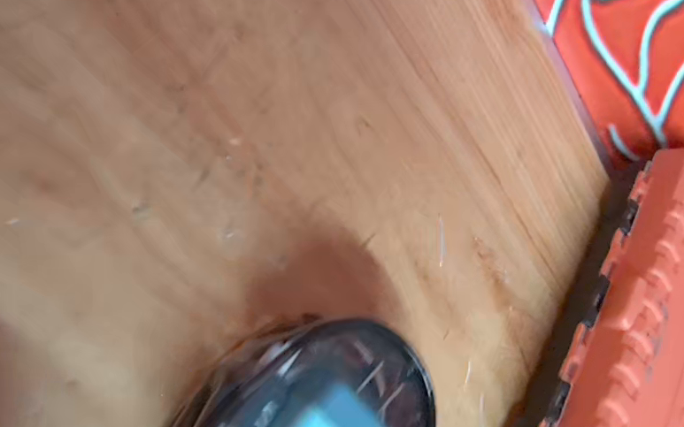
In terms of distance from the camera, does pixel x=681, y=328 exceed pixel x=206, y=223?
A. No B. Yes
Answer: B. Yes
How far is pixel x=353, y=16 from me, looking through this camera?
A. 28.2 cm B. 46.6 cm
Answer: A. 28.2 cm
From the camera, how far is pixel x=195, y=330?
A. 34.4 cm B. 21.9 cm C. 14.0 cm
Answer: B. 21.9 cm
